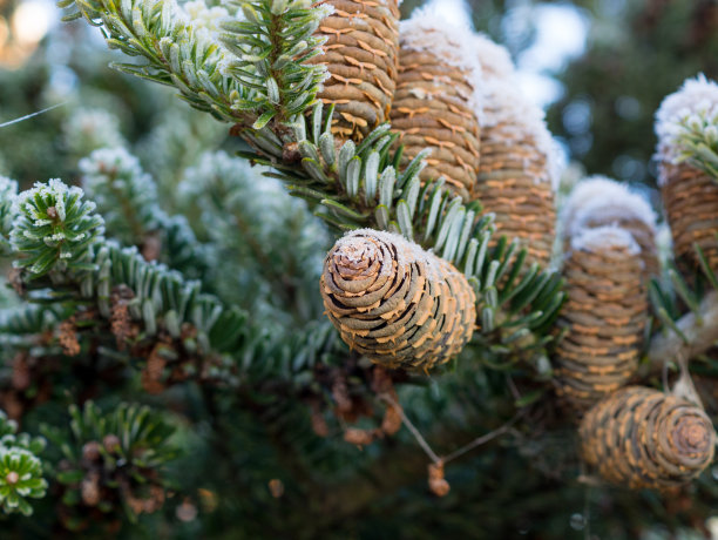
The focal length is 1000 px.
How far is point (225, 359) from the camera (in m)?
0.326
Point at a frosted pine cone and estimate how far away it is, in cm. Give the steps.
Position in the image: (515, 159)
Opposite edges: (487, 39), (541, 264)
Size in pixels = sqrt((541 - 487)**2 + (264 - 39)**2) = 231 px
Physical size ~ 7.5 cm
Depth = focal length * physical size / size in pixels = 1000 * 7.5 / 231 = 32.5 cm
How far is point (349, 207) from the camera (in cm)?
28.6
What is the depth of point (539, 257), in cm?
31.9
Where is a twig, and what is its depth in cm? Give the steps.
Position in the image: (483, 438)
Opposite edges: (444, 461), (525, 411)
Size in pixels = sqrt((525 - 444)**2 + (461 - 411)**2) = 95 px
Physical size ~ 3.3 cm
Depth = focal length * physical size / size in pixels = 1000 * 3.3 / 95 = 34.7 cm
